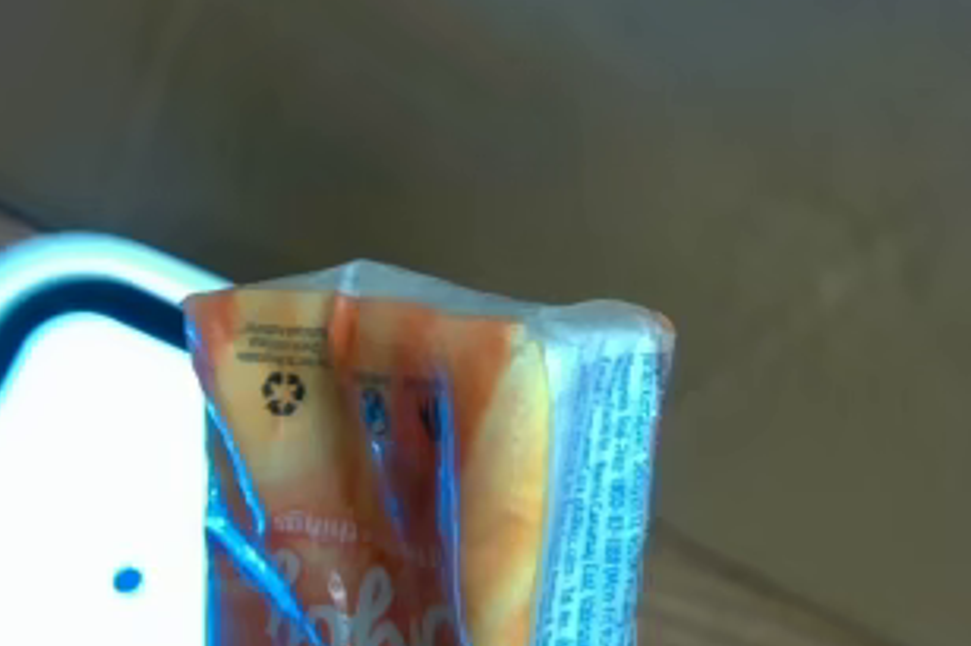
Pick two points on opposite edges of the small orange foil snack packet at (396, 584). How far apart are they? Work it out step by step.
Physical size ~ 4.4 cm
Edge pixels: (213, 593), (638, 573)
Apparent size = sqrt((638 - 213)**2 + (593 - 573)**2) = 425 px
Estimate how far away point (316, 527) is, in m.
0.101
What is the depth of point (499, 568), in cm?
8.8
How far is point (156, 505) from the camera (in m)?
0.160
